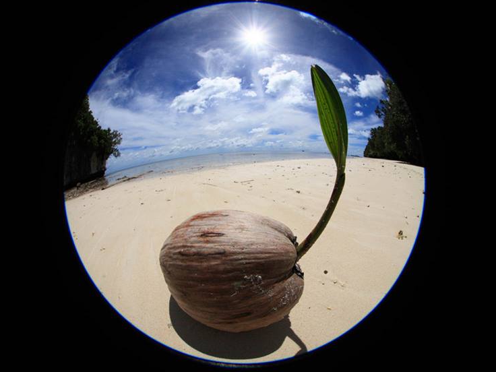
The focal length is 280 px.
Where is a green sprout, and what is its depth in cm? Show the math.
Position in the image: (333, 143)
Edge pixels: (299, 259), (330, 78)
Size in pixels = √((330 − 299)² + (259 − 78)²) = 184 px
Real size ≈ 33.0 cm
Depth = focal length × real size / size in pixels = 280 × 33.0 / 184 = 50.2 cm
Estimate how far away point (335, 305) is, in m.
0.649
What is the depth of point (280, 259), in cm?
53.5
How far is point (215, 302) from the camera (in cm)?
49.4
